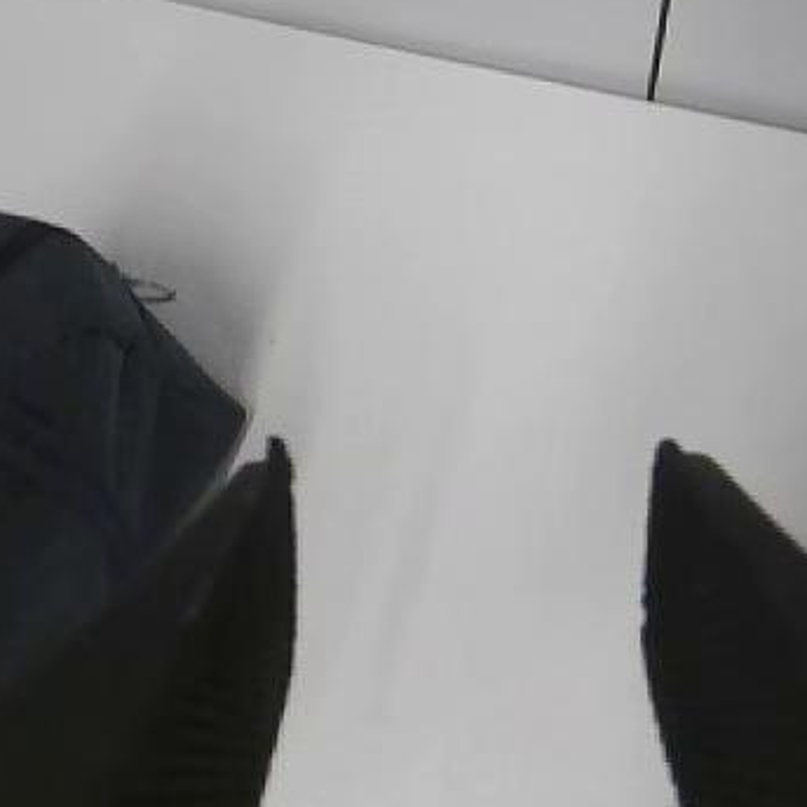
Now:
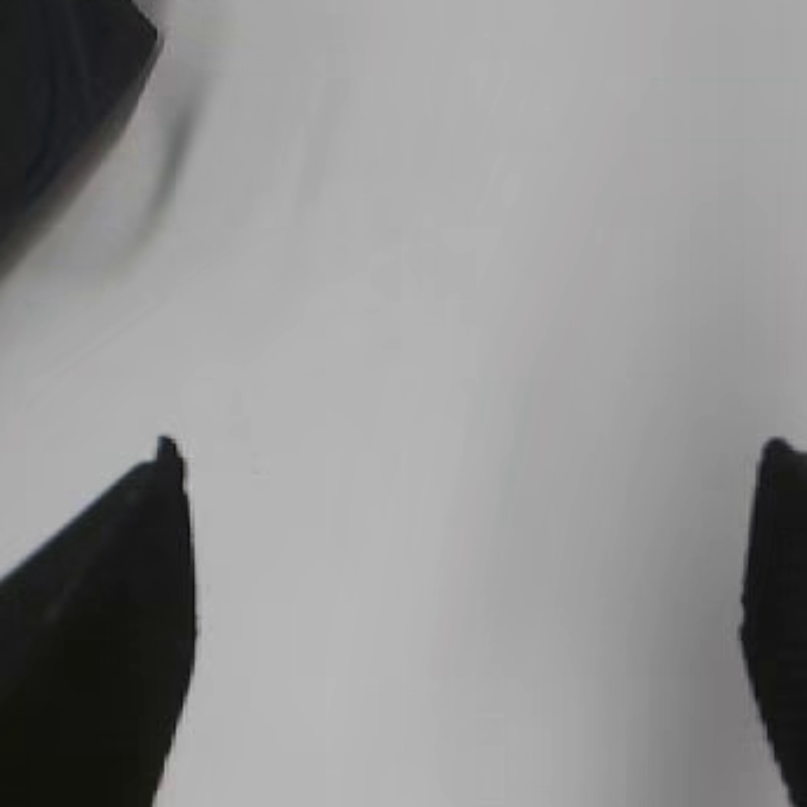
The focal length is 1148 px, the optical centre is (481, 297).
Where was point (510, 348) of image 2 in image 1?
out of view
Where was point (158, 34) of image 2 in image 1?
[246, 411]
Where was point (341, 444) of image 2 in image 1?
out of view
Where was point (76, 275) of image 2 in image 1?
hidden
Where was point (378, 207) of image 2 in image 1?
[470, 654]
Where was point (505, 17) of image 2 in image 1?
[620, 412]
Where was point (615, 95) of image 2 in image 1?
hidden
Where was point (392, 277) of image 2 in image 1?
[481, 749]
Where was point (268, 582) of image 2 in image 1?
out of view
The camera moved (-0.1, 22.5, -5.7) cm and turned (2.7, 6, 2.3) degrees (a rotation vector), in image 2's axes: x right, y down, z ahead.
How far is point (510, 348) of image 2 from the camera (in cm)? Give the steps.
Match in image 1: out of view, so can't triangulate
Depth ≈ 52.1 cm
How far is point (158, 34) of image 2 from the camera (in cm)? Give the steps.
Match in image 1: (246, 411)
Lens distortion: small
With the camera's turn undone = (246, 411) rotated by (-2.7, -6, -2.3) degrees = (122, 482)
Disparity in y = 482 - 34 = 448 px
Pixels from centre = 482 - 297 = 185 px
Depth = (focal length × move down - pixels from centre × move ahead) / disparity = (1148 × 22.5 - 185 × (-5.7)) / 448 = (25830 - (-1054.5)) / 448 = 26884.5 / 448 = 60.0 cm
